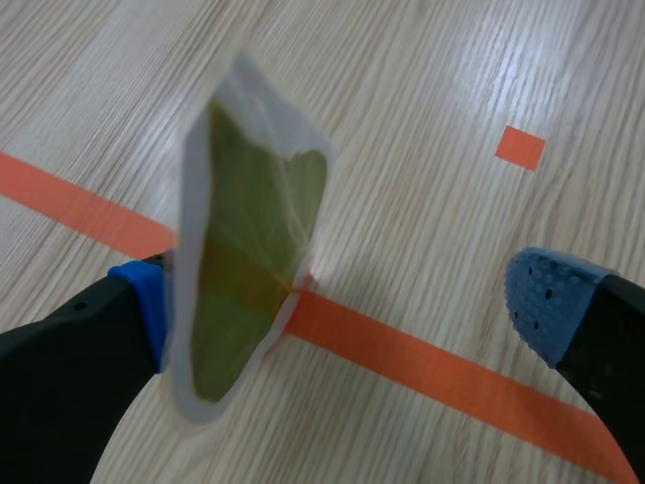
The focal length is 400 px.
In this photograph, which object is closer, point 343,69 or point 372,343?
point 372,343

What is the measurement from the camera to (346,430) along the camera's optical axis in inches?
6.26

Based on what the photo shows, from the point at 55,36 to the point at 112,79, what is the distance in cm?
5.2

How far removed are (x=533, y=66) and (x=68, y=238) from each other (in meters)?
0.253

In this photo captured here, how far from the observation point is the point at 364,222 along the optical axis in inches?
7.31

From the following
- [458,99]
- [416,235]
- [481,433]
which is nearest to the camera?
[481,433]

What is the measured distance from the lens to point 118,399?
0.084 metres

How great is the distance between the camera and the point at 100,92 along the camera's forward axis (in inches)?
8.65

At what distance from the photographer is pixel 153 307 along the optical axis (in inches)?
3.56

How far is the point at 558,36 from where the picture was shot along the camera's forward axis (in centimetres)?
21.0

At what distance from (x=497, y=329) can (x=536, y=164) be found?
83mm

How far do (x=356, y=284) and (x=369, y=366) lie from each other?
1.39 inches

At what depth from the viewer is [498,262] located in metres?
0.176

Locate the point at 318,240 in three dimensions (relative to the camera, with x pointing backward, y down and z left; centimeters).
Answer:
(-18.5, -0.4, 0.3)

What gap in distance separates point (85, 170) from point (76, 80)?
6.1 centimetres

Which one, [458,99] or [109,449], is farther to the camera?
[458,99]

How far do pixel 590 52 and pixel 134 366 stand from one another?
252 millimetres

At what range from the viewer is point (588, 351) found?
84mm

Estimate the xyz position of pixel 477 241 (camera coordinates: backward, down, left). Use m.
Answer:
(-0.179, -0.004, -0.068)

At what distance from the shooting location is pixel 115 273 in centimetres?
8.7

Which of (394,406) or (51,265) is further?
(51,265)

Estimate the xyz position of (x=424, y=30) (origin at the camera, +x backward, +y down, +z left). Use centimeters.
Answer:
(-21.8, -12.2, -5.5)

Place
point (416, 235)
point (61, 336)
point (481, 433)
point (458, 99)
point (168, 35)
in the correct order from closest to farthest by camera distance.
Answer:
point (61, 336) < point (481, 433) < point (416, 235) < point (458, 99) < point (168, 35)
